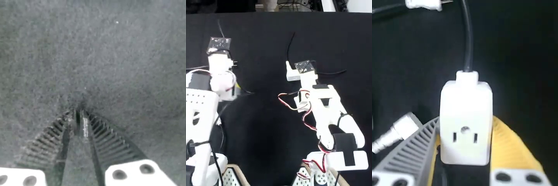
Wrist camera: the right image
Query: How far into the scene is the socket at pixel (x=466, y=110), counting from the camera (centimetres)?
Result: It's about 10.7 cm away.
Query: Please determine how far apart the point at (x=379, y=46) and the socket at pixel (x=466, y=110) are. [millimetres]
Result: Roughly 162 mm.
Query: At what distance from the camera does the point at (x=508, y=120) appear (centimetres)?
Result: 23.1 cm.
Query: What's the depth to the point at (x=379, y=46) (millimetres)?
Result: Depth: 211 mm.
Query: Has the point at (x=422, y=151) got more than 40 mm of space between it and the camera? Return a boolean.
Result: True
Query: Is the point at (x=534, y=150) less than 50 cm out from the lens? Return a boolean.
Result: True
